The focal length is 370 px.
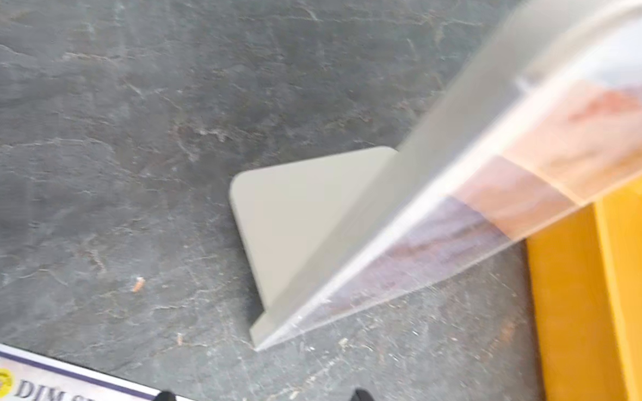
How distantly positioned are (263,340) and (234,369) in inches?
1.30

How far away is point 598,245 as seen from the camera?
0.962ft

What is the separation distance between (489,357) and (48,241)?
1.068 ft

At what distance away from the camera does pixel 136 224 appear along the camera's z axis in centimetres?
21.0

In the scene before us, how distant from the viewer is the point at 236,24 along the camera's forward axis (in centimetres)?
27.9

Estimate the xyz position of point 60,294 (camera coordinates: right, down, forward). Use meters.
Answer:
(-0.146, 0.049, 0.182)

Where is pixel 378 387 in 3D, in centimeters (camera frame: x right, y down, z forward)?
(3.7, 12.1, 26.2)

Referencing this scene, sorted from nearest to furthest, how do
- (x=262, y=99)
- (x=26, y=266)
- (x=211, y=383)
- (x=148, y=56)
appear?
(x=26, y=266), (x=211, y=383), (x=148, y=56), (x=262, y=99)

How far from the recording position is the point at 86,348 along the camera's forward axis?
183 mm

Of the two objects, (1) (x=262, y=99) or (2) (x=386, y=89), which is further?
(2) (x=386, y=89)

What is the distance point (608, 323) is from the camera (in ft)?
0.921

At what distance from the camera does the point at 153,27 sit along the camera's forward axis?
9.66 inches

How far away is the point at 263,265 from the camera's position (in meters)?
0.236

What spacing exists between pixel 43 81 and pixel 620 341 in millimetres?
402

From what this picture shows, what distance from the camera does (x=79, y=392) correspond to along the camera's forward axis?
0.175m

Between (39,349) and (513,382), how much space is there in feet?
1.107

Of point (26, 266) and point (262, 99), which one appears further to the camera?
point (262, 99)
